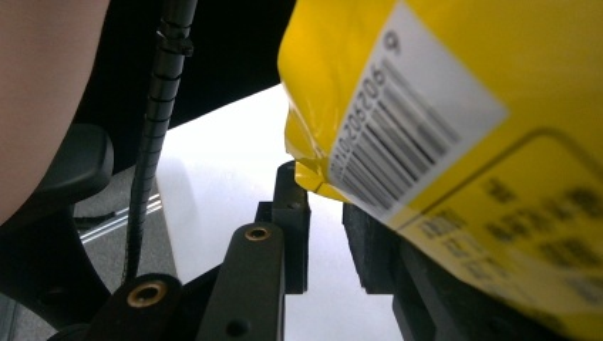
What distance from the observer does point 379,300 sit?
20.8cm

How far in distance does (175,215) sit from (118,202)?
1.08 metres

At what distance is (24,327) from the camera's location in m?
0.96

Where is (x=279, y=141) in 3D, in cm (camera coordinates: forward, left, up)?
(33.4, 2.2, 3.2)

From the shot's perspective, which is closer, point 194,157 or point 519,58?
point 519,58

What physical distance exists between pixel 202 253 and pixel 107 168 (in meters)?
0.10

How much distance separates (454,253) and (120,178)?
1.44m

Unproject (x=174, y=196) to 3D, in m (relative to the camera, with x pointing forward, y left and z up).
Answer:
(0.307, 0.125, -0.025)

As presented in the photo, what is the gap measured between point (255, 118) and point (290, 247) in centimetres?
29.6

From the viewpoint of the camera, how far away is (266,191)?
0.29 m

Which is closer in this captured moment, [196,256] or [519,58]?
[519,58]

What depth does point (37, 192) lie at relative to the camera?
0.21 meters

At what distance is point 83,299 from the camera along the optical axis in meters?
0.32

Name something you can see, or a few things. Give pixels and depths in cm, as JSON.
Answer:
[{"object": "bag", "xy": [455, 107], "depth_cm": 4.2}]

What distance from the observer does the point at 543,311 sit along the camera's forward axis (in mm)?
61

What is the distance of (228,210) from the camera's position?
284 millimetres

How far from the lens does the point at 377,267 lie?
0.09 meters

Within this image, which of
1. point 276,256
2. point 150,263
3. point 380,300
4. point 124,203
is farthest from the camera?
point 124,203
